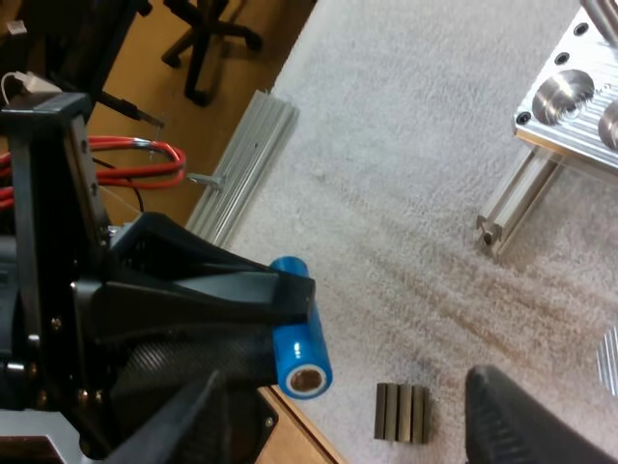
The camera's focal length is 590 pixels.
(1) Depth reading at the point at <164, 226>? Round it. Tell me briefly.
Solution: 22 cm.
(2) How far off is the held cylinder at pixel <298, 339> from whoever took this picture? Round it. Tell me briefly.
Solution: It's 20 cm away.
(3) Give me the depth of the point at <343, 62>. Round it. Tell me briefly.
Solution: The camera is 65 cm from the point at <343, 62>.
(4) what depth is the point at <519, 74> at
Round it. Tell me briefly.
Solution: That's 49 cm.
